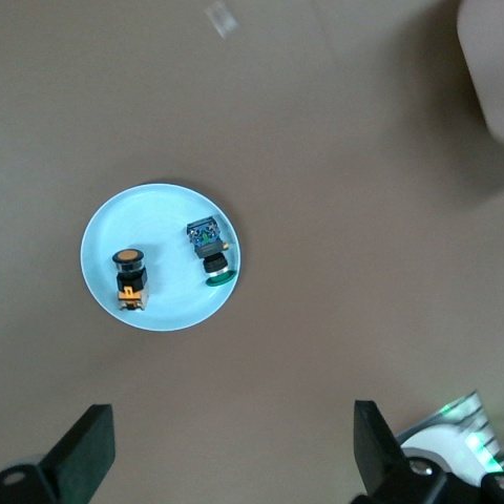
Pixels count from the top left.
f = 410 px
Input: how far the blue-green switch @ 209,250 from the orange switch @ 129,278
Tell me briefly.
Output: The blue-green switch @ 209,250 and the orange switch @ 129,278 are 96 mm apart.
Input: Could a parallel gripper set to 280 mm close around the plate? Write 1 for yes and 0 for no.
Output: 1
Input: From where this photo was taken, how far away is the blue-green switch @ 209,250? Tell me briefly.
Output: From where the picture was taken, the blue-green switch @ 209,250 is about 474 mm away.
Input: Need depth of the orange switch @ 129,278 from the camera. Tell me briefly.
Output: The distance between the lens and the orange switch @ 129,278 is 465 mm.
